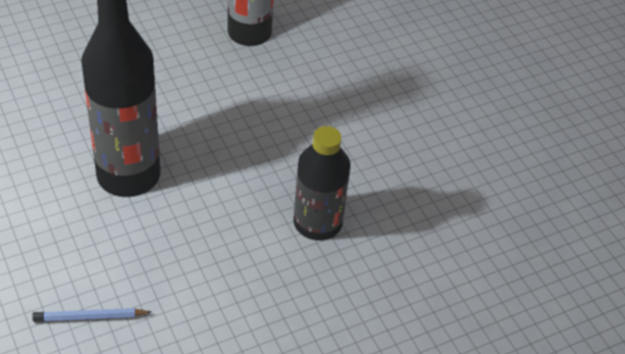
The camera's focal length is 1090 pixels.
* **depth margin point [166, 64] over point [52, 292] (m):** 0.23
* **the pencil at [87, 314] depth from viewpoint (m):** 1.16
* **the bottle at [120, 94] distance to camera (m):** 1.15
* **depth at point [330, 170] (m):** 1.17
